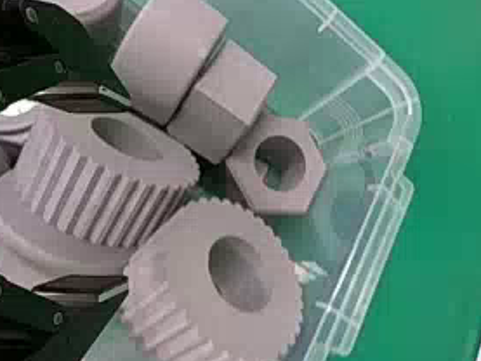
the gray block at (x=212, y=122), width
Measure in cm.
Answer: 4.7 centimeters
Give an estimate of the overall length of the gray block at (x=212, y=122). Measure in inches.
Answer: 3.3 inches
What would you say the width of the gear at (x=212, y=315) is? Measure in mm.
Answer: 105 millimeters
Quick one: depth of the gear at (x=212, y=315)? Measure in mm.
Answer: 198 millimeters
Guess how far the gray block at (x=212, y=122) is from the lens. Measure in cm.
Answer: 27.7 centimeters
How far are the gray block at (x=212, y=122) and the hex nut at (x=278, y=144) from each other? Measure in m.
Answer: 0.089 meters
